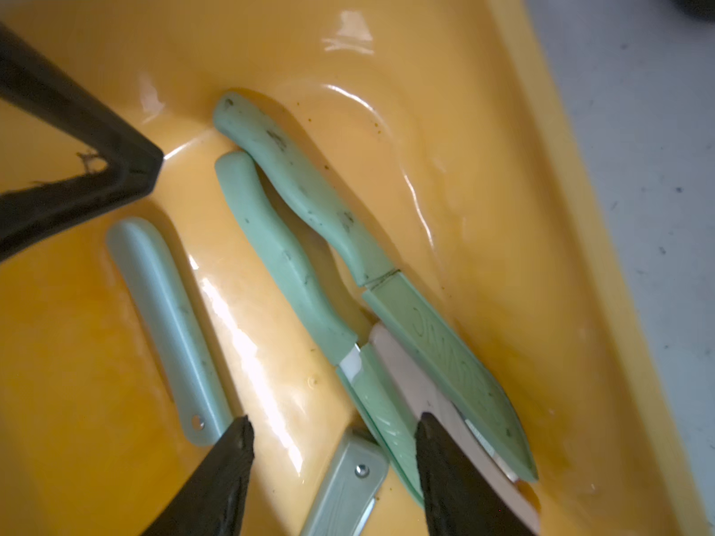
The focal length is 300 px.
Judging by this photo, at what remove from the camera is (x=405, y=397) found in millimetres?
116

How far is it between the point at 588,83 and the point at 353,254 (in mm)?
106

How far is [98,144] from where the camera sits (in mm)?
63

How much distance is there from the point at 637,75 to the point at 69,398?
0.759ft

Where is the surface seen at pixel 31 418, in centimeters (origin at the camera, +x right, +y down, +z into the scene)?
(-10.2, 4.4, 8.5)

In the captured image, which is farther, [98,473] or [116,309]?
[116,309]

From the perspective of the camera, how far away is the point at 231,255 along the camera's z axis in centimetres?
12.4

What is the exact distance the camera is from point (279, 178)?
0.111 metres

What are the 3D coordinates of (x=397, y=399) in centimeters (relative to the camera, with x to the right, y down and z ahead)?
(1.4, 4.6, 11.6)

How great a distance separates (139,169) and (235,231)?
4.9 centimetres

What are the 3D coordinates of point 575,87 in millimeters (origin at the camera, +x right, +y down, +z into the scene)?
(81, -63, 120)

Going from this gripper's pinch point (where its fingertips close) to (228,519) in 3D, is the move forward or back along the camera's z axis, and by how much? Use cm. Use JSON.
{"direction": "back", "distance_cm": 1.9}

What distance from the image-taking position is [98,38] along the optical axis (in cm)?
6.9

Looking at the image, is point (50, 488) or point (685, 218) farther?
point (685, 218)

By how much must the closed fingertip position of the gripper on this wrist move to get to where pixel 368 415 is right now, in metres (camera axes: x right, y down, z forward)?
(0.012, 0.005, 0.026)

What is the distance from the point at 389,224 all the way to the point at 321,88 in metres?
0.057

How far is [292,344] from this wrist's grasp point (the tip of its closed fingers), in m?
0.042

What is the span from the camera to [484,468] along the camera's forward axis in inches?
4.73

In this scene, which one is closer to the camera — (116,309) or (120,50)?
(120,50)

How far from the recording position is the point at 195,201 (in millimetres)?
122

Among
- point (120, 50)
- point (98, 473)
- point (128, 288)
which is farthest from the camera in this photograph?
point (128, 288)

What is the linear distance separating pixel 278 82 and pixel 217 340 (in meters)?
0.102

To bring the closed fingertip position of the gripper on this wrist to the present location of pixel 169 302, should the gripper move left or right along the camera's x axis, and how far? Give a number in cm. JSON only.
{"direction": "left", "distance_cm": 6.7}

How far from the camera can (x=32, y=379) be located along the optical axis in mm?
89

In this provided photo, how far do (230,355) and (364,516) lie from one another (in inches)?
3.32

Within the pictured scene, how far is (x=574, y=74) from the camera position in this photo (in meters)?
0.120

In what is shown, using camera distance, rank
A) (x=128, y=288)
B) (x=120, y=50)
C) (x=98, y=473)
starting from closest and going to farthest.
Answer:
(x=120, y=50) → (x=98, y=473) → (x=128, y=288)
